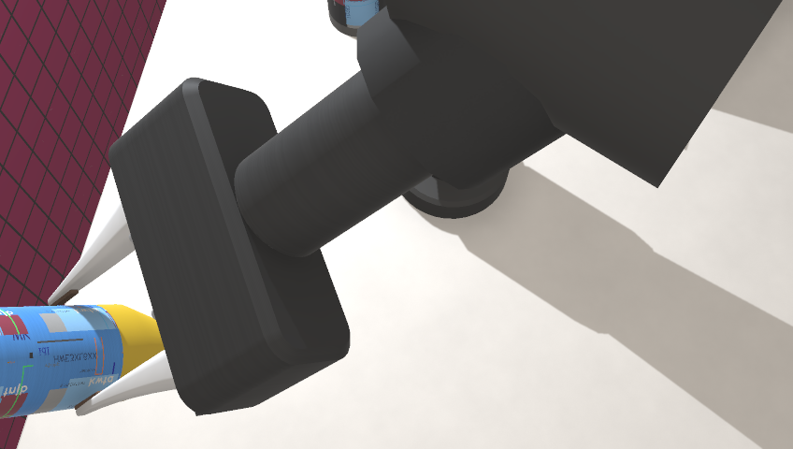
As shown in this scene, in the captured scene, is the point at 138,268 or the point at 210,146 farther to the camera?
the point at 138,268

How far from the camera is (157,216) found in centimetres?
33.1

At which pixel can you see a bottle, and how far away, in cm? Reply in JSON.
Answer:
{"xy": [68, 354], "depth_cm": 37.4}

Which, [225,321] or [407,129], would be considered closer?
[407,129]

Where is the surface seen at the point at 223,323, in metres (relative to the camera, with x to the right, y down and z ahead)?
(-0.063, 0.036, 0.308)

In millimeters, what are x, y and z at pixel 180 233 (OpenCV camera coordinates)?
(-82, 3, 324)

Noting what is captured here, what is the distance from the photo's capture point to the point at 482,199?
31.99 inches

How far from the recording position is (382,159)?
28.2 centimetres

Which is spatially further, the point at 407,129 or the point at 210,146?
the point at 210,146

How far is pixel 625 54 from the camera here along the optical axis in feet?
0.718

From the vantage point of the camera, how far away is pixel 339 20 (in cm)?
90.6

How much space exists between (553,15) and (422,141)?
0.191 ft

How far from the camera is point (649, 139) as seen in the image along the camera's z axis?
230mm

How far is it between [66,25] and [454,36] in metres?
1.068

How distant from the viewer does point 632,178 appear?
33.79 inches

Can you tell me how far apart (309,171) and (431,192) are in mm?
524

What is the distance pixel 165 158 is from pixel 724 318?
2.053 ft

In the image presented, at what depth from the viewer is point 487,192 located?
0.813 m
